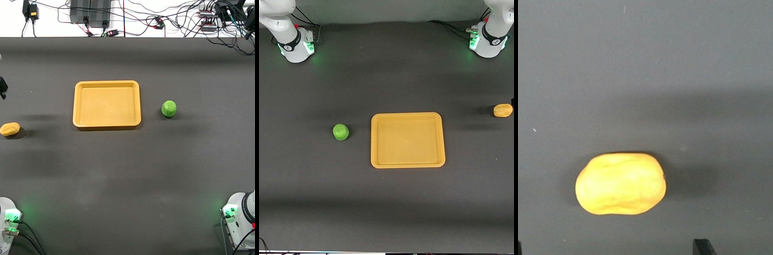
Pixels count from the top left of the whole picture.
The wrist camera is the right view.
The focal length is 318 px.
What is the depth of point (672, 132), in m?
0.338
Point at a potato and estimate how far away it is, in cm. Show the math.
Position in the image: (620, 183)
Edges: (574, 183), (667, 183)
Size in pixels = 667 - 574 = 93 px
Actual size ≈ 9.2 cm
Distance from the camera = focal length * actual size / size in pixels = 318 * 9.2 / 93 = 31.5 cm
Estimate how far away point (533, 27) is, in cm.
30.0
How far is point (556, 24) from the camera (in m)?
0.299
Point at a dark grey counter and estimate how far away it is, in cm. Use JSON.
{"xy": [626, 42], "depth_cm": 30.4}
